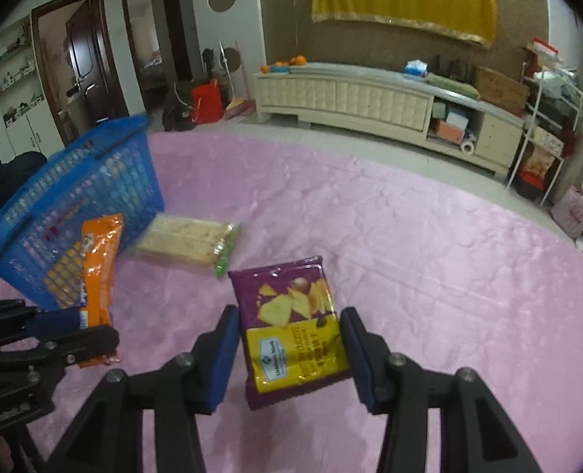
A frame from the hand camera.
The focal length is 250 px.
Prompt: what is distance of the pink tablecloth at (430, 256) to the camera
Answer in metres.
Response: 0.224

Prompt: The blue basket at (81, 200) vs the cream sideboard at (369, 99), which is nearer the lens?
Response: blue basket

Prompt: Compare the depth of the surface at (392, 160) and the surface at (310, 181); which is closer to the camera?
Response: surface at (310, 181)

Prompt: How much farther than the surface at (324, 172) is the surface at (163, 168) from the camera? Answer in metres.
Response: 0.051

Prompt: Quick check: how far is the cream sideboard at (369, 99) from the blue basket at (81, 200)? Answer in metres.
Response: 1.415

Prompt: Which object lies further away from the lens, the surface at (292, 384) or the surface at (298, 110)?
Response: surface at (298, 110)

